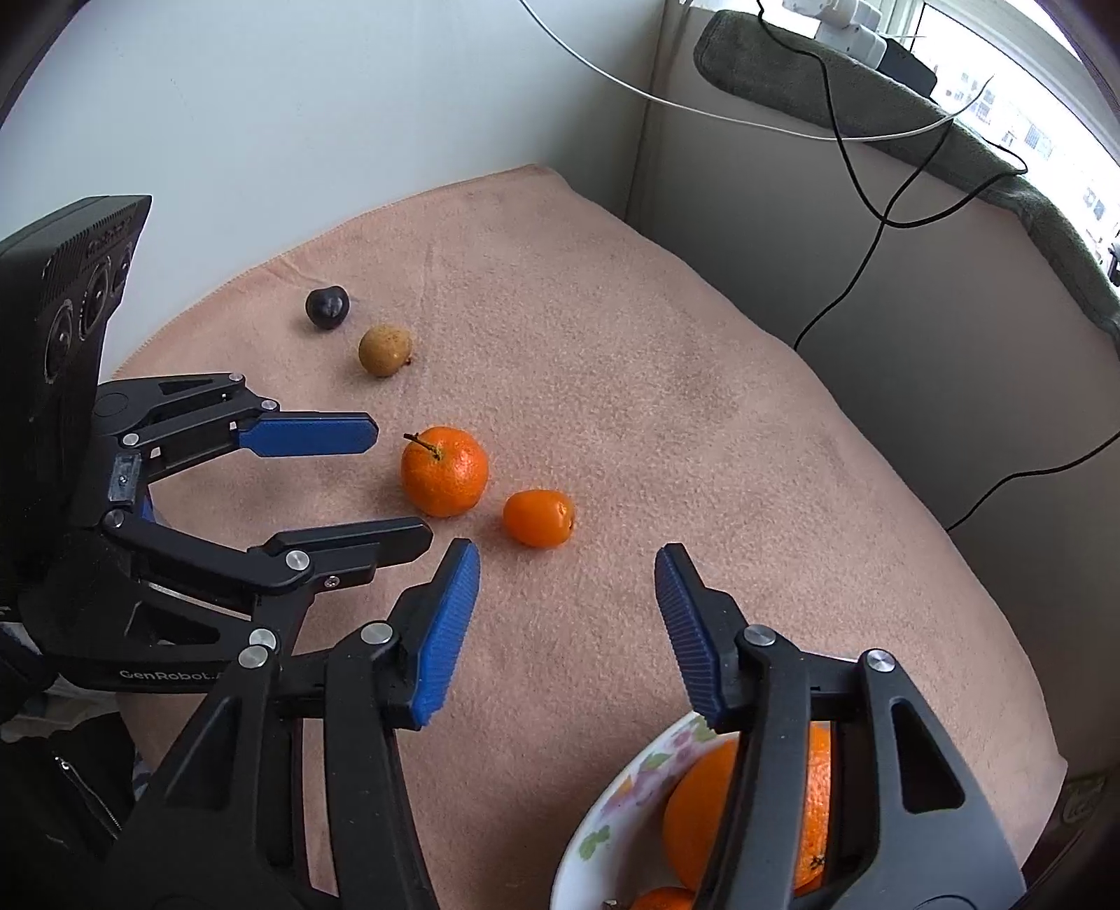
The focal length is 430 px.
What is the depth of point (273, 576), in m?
0.089
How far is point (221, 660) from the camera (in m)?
0.062
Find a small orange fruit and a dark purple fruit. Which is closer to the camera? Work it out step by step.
Small orange fruit: pixel (445, 469), depth ~ 16.3 cm
Dark purple fruit: pixel (328, 304), depth ~ 22.0 cm
Depths: 16.3 < 22.0
Closer to the camera: small orange fruit
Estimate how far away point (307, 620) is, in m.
0.147
